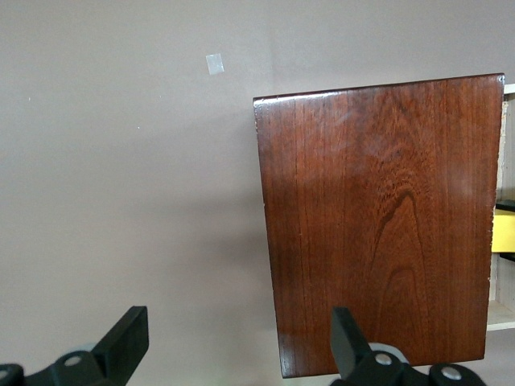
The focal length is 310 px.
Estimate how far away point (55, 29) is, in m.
0.490
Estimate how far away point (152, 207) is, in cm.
55.6
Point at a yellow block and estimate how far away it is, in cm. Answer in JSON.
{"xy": [503, 243], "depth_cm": 39.0}
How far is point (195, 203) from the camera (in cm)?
55.4
